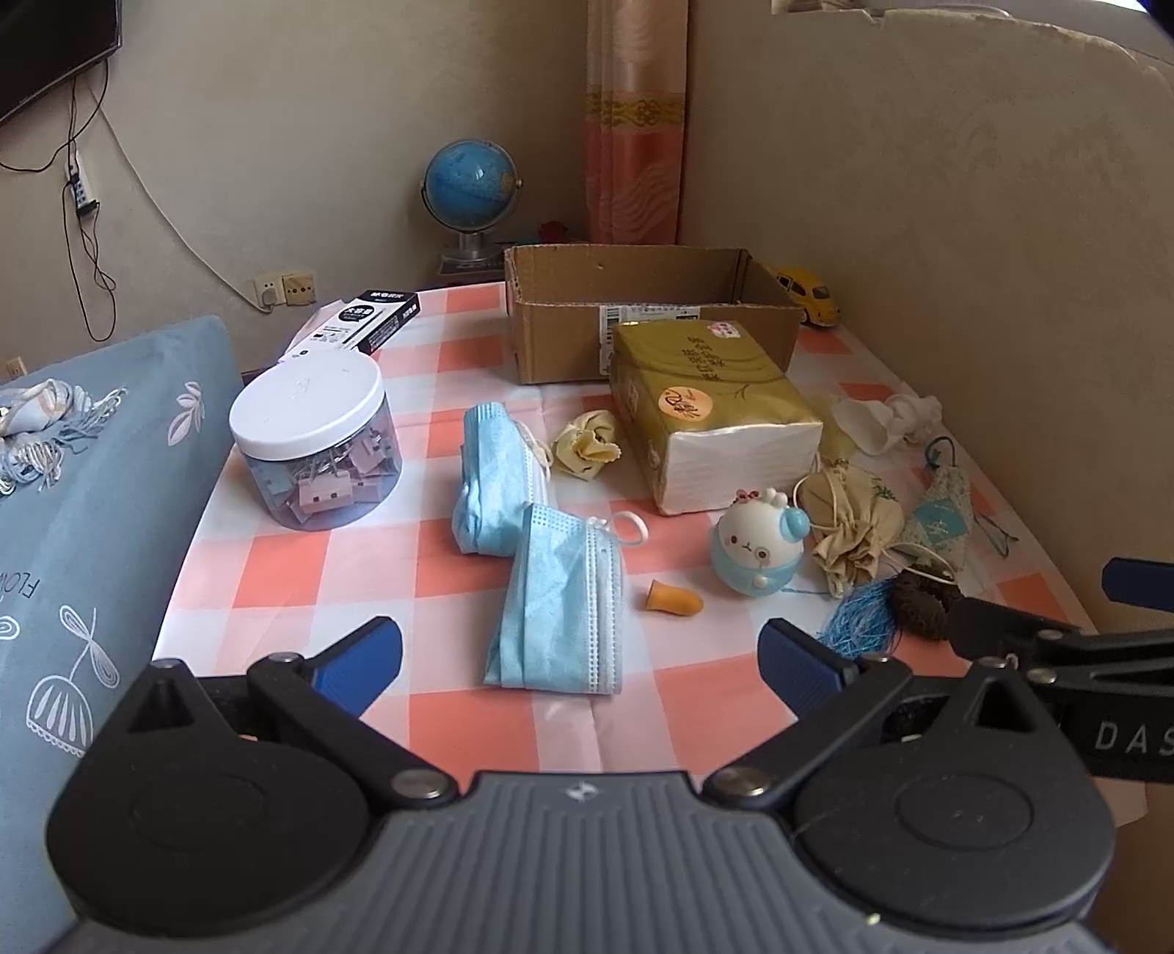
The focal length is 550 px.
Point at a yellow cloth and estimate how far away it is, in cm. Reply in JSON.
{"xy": [585, 445], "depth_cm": 30.9}
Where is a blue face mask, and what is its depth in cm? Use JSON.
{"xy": [556, 641], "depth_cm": 22.5}
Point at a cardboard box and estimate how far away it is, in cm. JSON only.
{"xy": [580, 319], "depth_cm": 37.2}
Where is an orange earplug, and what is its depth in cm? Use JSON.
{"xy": [679, 601], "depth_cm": 25.7}
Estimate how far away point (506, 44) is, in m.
0.933
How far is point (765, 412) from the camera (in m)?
0.286
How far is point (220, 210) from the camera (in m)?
1.027
